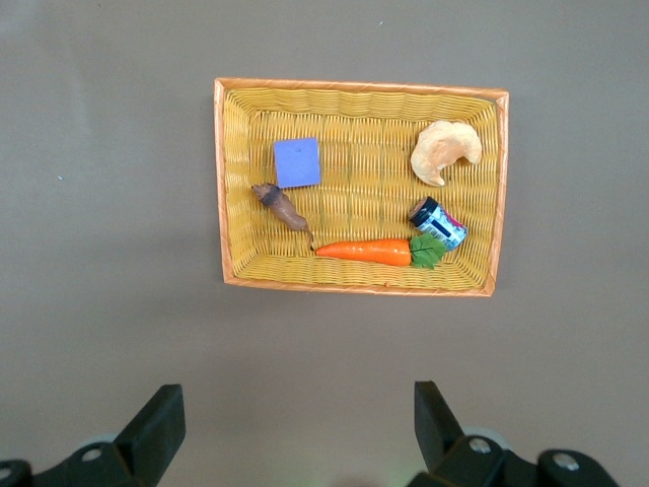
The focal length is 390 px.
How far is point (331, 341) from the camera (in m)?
0.635
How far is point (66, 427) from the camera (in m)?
0.666
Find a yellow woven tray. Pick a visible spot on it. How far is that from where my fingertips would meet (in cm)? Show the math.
Where the fingertips would meet: at (301, 388), depth ≈ 16.4 cm
Yellow woven tray: at (366, 126), depth ≈ 58.1 cm
Ahead = object depth − fingertip depth = 58.1 − 16.4 = 41.7 cm
Right of the fingertips ≈ 7.0 cm
Down from the fingertips ≈ -23.6 cm
Distance = √(ahead² + right² + down²) = √(41.7² + 7.0² + (-23.6)²) = 48.4 cm
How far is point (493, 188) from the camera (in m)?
0.551
